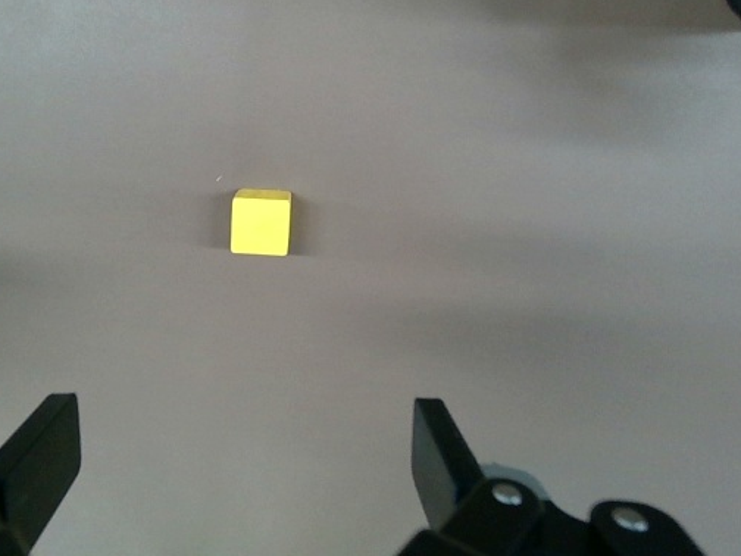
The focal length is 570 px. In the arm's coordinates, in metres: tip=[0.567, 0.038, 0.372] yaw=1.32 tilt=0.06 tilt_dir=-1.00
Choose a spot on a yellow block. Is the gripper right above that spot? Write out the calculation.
Yellow block: at (260, 224)
Spot straight below the gripper: (289, 214)
Error right in the picture ≈ -0.024 m
Error up in the picture ≈ -0.009 m
Picture right, in the arm's axes = (cos(yaw), sin(yaw)) = (cos(1.32), sin(1.32)) = (0.248, 0.969)
Picture up, in the arm's axes = (-sin(yaw), cos(yaw)) = (-0.969, 0.248)
Move = error right × picture right + error up × picture up = -0.024 × (0.248, 0.969) + (-0.009) × (-0.969, 0.248) = (0.003, -0.025) m
Goal = tip + move = (0.567, 0.038) + (0.003, -0.025) = (0.570, 0.013) m
Distance to move = √(0.003² + (-0.025)²) = 0.025 m
Lined up (within 0.02 m)? 0.025 ≥ 0.02, so no
